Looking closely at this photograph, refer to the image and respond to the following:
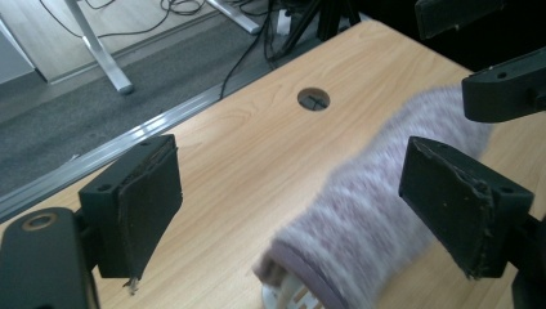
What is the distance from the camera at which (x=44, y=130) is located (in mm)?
1135

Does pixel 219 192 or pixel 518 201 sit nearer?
pixel 518 201

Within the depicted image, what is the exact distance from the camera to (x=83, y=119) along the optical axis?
117.8cm

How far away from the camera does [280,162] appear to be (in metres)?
0.35

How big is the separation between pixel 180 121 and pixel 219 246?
1003 mm

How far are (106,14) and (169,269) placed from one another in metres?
1.85

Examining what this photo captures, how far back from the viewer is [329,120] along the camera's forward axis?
0.39m

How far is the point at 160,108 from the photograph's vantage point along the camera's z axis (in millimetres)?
1234

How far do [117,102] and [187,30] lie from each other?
60.8 centimetres

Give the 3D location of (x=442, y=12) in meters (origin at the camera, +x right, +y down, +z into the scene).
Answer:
(0.101, -0.085, 0.165)

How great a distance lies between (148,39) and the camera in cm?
150.6

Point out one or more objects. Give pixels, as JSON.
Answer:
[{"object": "blurred cloth", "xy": [366, 213]}]

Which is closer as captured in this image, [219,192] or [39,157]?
[219,192]

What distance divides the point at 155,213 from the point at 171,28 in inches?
68.56

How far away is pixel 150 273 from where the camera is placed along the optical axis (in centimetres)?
27.6

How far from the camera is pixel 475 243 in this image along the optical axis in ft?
0.22

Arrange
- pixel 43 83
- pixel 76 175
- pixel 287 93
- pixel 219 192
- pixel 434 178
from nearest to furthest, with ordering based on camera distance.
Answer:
pixel 434 178 → pixel 219 192 → pixel 287 93 → pixel 76 175 → pixel 43 83

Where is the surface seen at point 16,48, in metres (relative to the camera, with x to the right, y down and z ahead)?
(-1.054, -0.436, 1.140)
